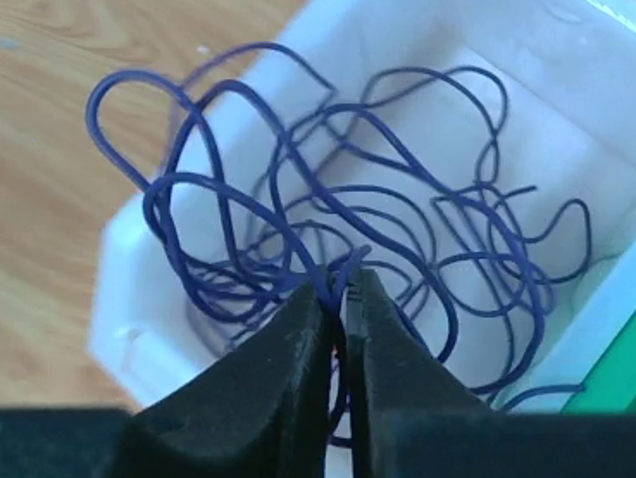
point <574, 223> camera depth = 25.8 centimeters
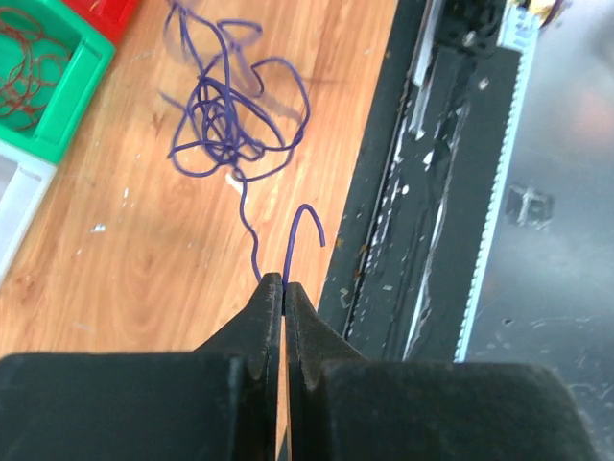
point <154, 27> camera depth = 40.5 centimeters
